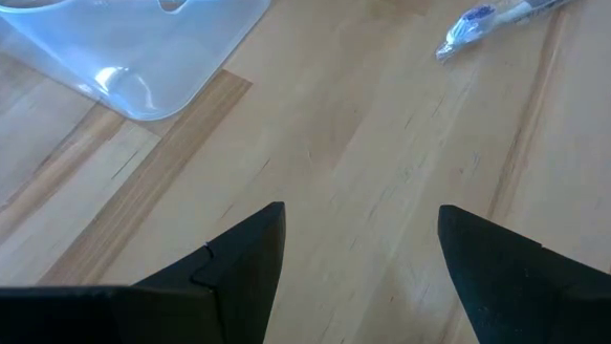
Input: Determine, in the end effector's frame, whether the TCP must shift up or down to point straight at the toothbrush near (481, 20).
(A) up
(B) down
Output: (A)
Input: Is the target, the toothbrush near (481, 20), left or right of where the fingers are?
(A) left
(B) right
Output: (B)
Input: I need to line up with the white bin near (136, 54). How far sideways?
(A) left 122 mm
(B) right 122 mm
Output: (A)
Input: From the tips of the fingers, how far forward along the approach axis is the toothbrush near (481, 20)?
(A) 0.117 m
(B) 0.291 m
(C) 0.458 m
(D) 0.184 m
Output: (A)
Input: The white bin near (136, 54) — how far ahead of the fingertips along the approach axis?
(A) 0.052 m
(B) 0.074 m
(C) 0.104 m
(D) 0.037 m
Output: (C)
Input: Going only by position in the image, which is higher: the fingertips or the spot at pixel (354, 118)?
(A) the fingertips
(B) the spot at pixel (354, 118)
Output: (B)
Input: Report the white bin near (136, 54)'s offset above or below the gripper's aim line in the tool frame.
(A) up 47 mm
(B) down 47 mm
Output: (A)
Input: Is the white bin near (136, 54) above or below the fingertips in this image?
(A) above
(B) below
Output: (A)
